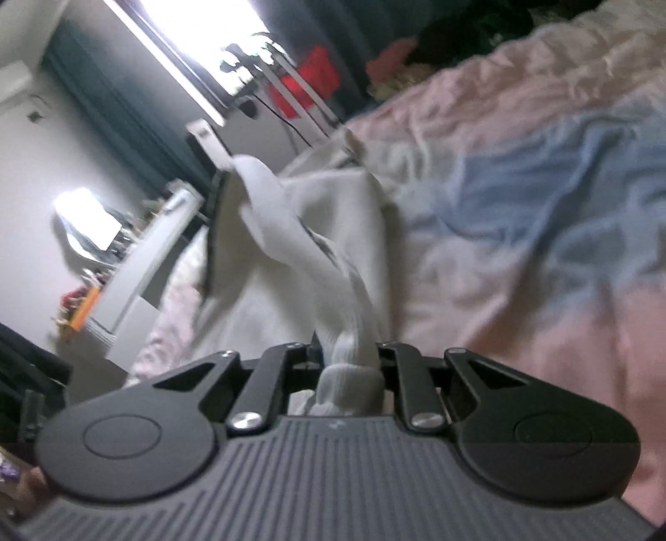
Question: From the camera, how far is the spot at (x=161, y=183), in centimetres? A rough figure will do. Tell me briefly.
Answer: From the lens, the spot at (x=161, y=183) is about 189 centimetres away.

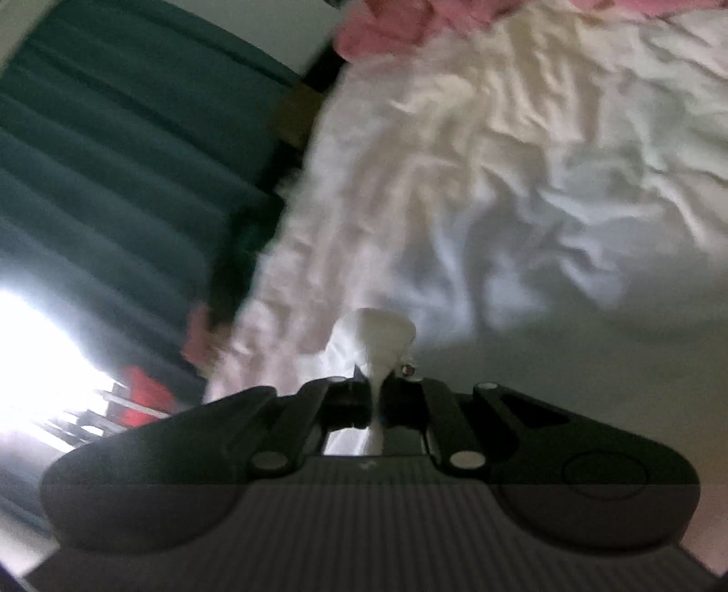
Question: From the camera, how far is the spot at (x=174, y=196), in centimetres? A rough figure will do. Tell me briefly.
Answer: From the lens, the spot at (x=174, y=196) is about 123 centimetres away.

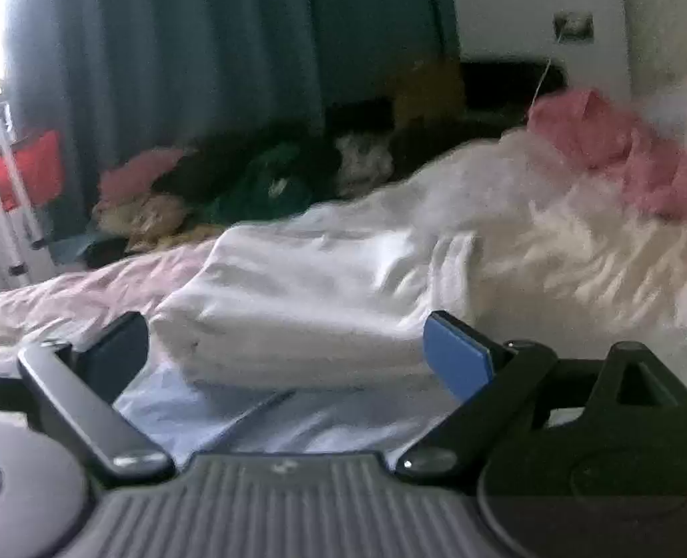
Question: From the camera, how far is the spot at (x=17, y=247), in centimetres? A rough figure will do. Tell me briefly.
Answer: From the lens, the spot at (x=17, y=247) is about 111 centimetres away.

